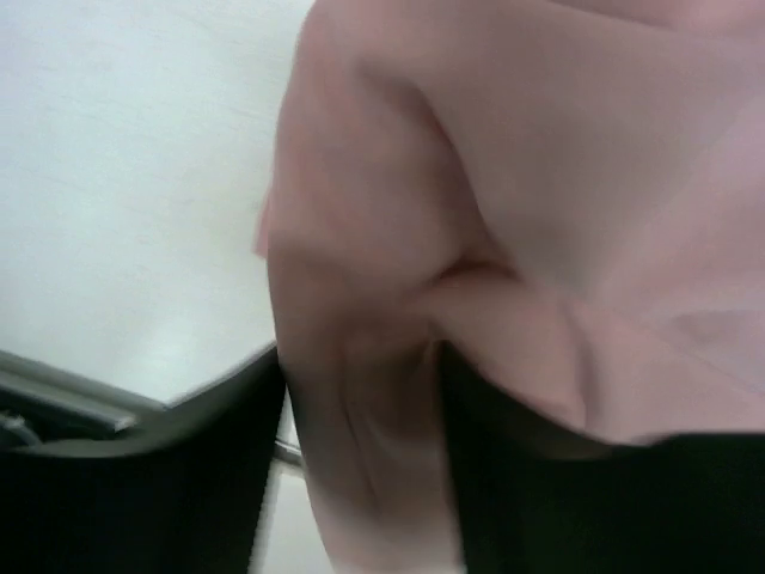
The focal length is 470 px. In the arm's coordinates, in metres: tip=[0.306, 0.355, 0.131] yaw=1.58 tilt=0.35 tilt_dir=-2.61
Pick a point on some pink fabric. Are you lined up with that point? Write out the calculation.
Pink fabric: at (360, 396)
Where the gripper would land: (363, 346)
Offset right in the image ≈ 0.003 m
Offset up in the image ≈ -0.004 m
Image right, in the arm's axes = (cos(yaw), sin(yaw)) = (cos(1.58), sin(1.58)) = (-0.009, 1.000)
Image up, in the arm's axes = (-sin(yaw), cos(yaw)) = (-1.000, -0.009)
Move = offset right · image right + offset up · image up = 0.003 · (-0.009, 1.000) + (-0.004) · (-1.000, -0.009) = (0.004, 0.003) m
Goal = tip + move = (0.306, 0.355) + (0.004, 0.003) = (0.310, 0.358) m
Length of the move = √(0.004² + 0.003²) = 0.005 m
Lined up (within 0.02 m)? 0.005 < 0.02, so yes
